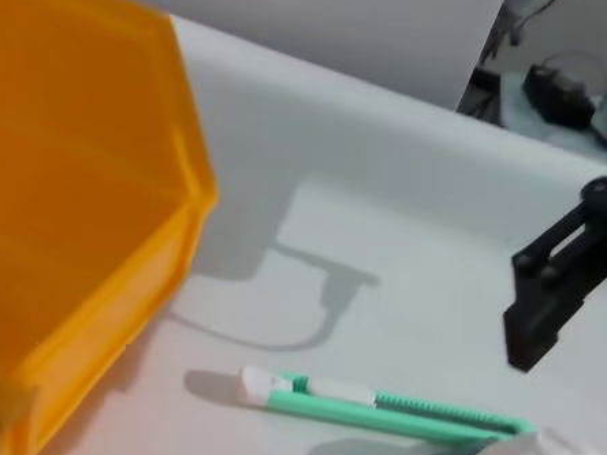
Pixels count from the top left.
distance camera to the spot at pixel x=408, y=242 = 17.9 inches
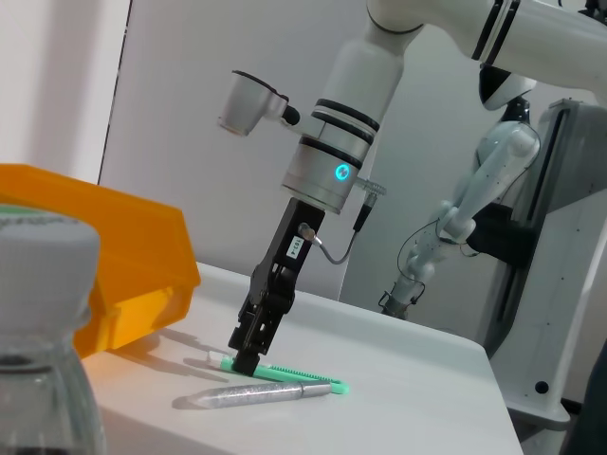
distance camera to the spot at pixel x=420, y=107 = 86.5 inches
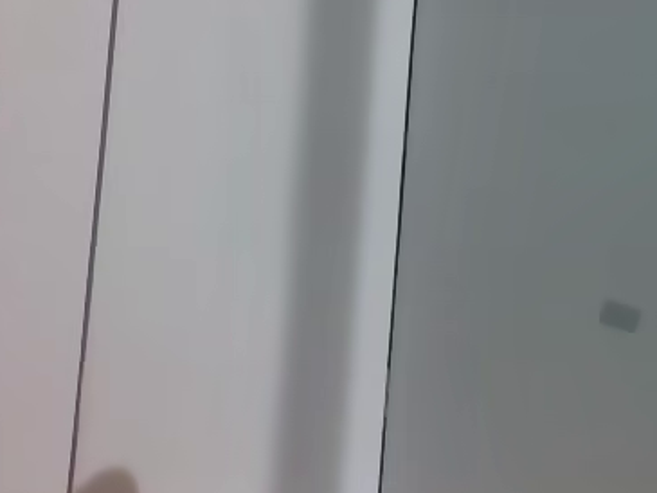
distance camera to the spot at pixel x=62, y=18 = 24.0 inches
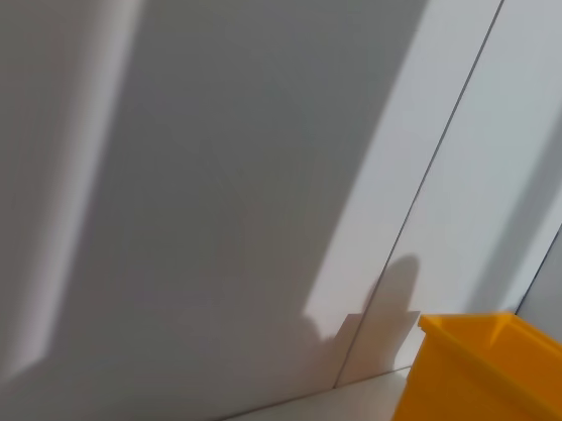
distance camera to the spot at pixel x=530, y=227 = 30.4 inches
